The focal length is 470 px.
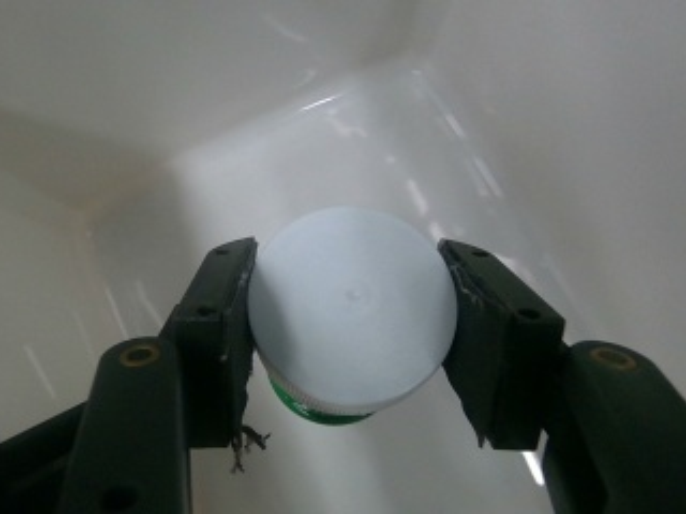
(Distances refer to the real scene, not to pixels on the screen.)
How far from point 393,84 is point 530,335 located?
0.464 ft

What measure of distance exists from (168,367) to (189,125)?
4.85 inches

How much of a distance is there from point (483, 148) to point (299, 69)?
0.248 ft

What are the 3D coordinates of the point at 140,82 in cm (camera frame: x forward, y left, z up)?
(13.0, 5.9, 5.1)

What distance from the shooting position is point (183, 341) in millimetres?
67

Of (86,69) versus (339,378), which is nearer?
(339,378)

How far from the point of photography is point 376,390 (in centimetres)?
7.7

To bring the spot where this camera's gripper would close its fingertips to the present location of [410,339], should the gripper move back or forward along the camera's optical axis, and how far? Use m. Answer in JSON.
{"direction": "back", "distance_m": 0.031}

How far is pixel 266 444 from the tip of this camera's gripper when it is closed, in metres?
0.09

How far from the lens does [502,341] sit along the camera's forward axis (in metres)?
0.07

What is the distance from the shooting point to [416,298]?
0.09 metres

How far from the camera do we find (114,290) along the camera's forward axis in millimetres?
170

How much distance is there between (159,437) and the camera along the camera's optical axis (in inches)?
1.96

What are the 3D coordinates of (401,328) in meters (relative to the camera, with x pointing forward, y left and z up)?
(0.082, -0.010, -0.013)

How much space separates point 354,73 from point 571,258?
0.10m

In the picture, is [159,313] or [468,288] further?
[159,313]

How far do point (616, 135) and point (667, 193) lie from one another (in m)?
0.02

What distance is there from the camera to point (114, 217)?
175 millimetres

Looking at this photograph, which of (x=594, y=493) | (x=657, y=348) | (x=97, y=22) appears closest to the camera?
(x=594, y=493)

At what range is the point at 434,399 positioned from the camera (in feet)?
0.57

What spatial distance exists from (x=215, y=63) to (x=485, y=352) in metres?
0.12

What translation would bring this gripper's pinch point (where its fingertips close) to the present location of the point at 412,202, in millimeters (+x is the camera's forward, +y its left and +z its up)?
(70, -28, 27)

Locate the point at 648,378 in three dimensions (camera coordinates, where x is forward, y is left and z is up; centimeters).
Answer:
(6.4, -3.9, -1.6)

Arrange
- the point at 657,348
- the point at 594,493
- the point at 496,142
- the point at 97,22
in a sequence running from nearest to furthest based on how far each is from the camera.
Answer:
the point at 594,493
the point at 97,22
the point at 657,348
the point at 496,142

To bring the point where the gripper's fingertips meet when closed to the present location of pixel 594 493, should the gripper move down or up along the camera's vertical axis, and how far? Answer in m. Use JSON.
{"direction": "down", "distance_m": 0.025}

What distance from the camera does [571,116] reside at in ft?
0.46

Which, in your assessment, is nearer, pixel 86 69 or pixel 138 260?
pixel 86 69
